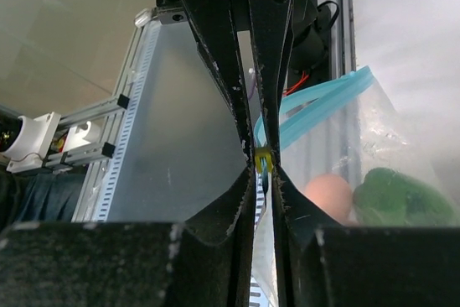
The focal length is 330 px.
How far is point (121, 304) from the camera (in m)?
0.033
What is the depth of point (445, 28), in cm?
41.8
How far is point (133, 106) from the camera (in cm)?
73.0
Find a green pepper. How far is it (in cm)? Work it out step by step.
Position in the image: (399, 198)
Edge pixels: (354, 197), (444, 197)
Apparent span = 444 − 354 = 90 px
True span ≈ 9.4 cm
Depth = focal length × true span ÷ apparent span = 330 × 9.4 ÷ 90 = 34.5 cm
